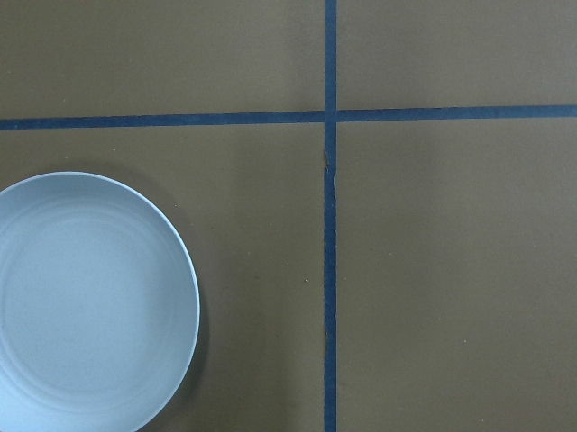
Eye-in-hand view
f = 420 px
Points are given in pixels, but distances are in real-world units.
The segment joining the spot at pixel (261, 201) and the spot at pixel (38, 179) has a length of 18.8 cm.
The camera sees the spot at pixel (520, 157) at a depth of 34.5 cm.
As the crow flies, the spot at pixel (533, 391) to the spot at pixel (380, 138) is 24.1 cm.
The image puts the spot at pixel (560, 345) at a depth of 33.6 cm.
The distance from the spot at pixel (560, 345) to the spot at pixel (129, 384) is 36.0 cm.
